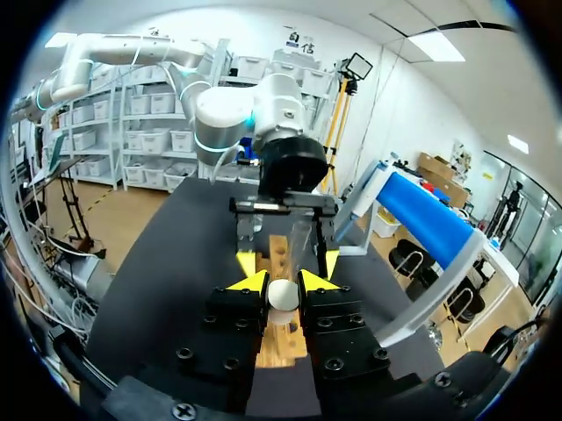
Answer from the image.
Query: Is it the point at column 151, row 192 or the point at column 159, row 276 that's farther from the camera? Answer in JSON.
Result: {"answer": "point at column 151, row 192"}
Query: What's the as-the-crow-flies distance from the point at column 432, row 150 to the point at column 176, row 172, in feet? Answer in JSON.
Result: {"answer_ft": 13.7}
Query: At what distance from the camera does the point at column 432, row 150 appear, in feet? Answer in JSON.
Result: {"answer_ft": 8.5}
